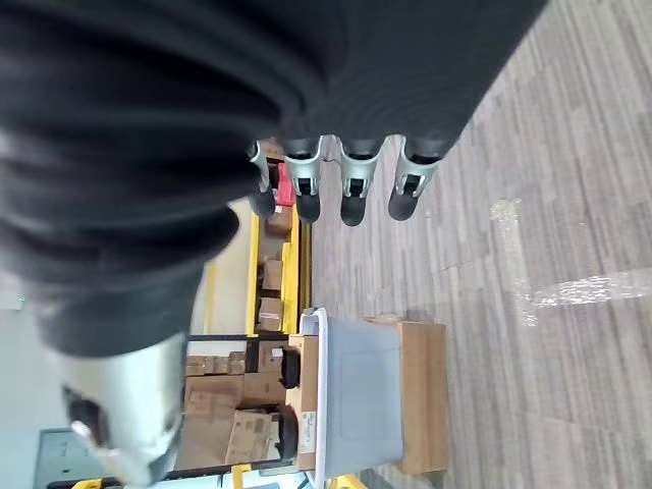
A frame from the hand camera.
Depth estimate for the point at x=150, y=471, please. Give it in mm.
109

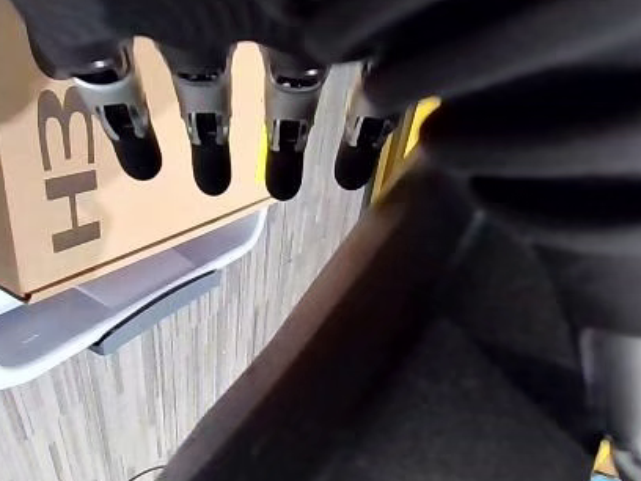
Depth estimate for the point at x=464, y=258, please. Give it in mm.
117

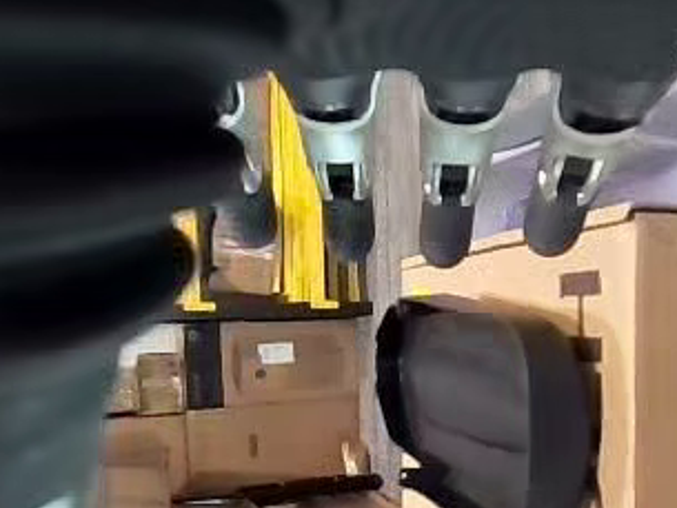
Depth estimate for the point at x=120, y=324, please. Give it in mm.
78

